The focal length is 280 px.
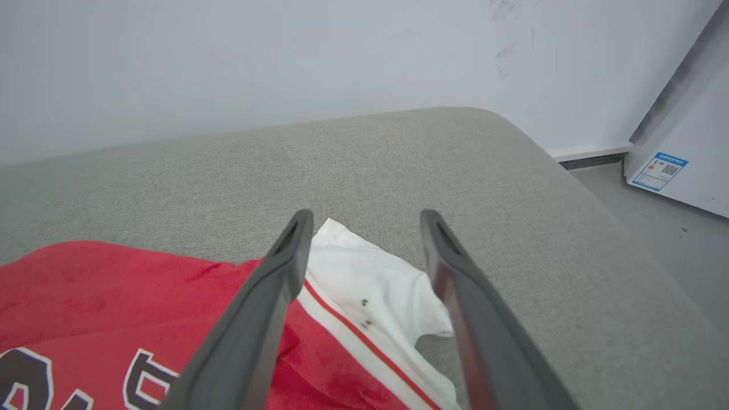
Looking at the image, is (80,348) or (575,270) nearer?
(80,348)

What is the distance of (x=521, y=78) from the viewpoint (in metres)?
0.586

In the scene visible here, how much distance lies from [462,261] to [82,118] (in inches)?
27.70

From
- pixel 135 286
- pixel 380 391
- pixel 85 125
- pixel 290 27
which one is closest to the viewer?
pixel 380 391

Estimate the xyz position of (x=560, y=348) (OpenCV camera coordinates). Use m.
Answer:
(0.132, 0.099, 0.181)

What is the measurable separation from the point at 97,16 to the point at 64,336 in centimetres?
47.9

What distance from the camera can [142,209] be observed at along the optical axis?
0.274 m

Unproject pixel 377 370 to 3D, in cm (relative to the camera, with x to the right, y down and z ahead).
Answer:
(0.8, 9.5, 15.4)

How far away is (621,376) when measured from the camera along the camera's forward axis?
6.52 inches

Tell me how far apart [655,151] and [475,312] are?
0.983m

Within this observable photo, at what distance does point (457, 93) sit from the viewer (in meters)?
0.585

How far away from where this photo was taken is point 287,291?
83 mm

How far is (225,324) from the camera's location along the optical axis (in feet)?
0.210

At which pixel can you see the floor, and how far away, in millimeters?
(655, 210), 694 millimeters

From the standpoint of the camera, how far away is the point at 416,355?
15.8 centimetres

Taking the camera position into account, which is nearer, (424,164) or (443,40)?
(424,164)

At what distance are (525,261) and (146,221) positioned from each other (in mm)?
347

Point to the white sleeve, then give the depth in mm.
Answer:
[370, 285], 184 mm

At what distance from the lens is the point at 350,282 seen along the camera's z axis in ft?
0.614
